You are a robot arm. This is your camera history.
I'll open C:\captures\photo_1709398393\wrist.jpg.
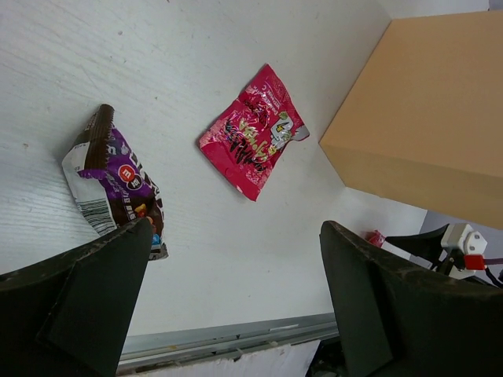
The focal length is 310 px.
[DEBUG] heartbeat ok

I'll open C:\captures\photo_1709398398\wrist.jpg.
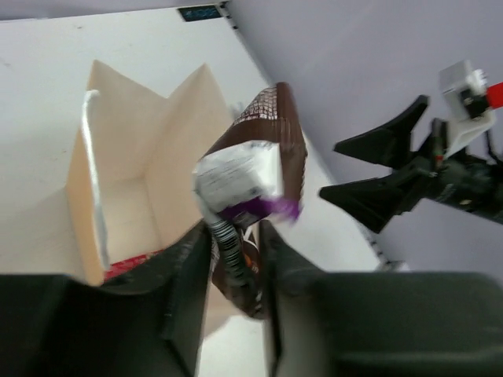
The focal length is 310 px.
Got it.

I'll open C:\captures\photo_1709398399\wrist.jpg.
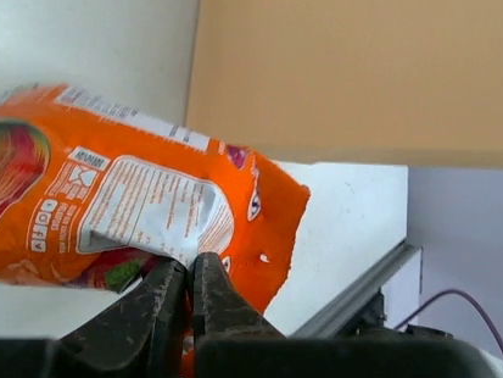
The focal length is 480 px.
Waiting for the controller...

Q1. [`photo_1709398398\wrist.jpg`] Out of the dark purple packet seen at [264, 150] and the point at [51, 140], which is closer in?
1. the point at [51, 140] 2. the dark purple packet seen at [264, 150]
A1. 2.

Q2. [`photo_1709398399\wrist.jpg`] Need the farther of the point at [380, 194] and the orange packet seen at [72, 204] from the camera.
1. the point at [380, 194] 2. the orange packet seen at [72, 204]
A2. 1.

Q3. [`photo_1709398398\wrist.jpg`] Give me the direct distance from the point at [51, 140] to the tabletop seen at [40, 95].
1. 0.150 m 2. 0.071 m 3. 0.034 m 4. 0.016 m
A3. 2.

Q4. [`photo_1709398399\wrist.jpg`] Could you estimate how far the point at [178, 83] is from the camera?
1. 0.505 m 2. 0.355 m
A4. 2.

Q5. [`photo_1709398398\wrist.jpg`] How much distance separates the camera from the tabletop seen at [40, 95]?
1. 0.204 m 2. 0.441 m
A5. 2.

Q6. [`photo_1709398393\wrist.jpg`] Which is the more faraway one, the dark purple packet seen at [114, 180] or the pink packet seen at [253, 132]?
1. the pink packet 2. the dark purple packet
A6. 1.

